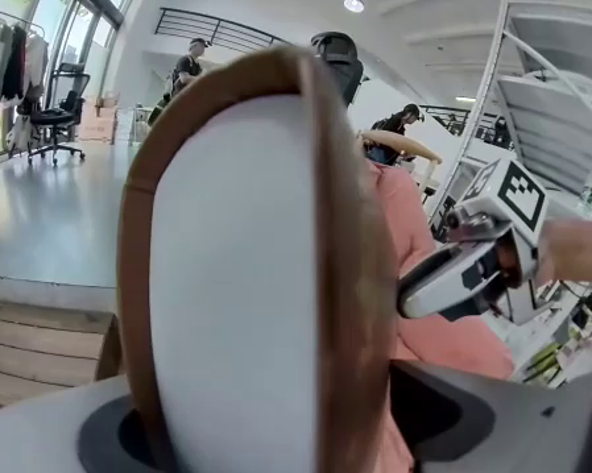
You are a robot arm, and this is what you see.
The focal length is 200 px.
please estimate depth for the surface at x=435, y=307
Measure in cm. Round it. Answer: About 14 cm.
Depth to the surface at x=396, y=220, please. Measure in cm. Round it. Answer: Somewhere near 61 cm.
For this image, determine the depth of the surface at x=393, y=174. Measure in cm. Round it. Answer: 67 cm.
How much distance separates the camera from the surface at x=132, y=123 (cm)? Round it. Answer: 291 cm from the camera.
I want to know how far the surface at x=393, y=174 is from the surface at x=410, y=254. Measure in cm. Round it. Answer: Around 30 cm, point to point.
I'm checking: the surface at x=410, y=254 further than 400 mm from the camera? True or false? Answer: true
